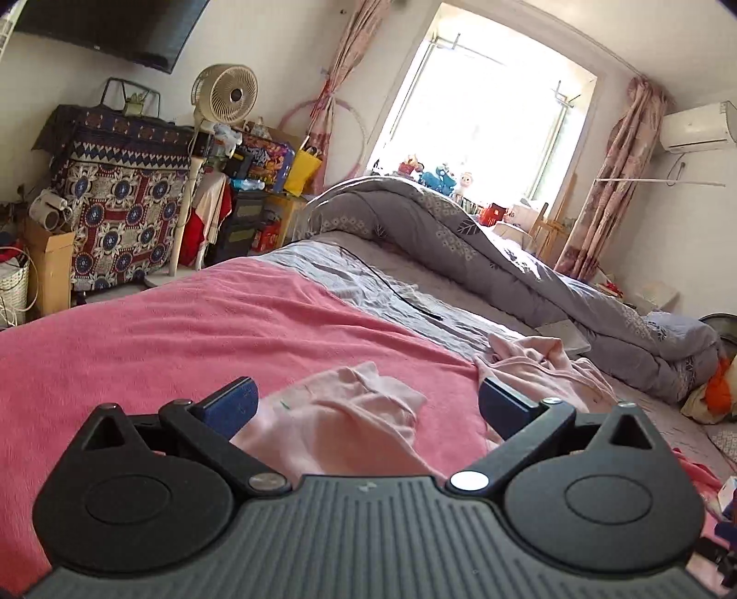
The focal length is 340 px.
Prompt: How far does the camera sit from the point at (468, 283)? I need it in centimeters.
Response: Roughly 101.7 cm from the viewpoint.

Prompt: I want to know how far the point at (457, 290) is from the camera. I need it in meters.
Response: 0.982 m or so.

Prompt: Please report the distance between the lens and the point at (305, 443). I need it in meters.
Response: Roughly 0.178 m.

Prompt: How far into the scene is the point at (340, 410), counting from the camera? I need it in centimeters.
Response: Somewhere near 21.1 cm.

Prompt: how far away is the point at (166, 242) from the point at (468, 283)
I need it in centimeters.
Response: approx 123.6 cm

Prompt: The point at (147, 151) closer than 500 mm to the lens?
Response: no

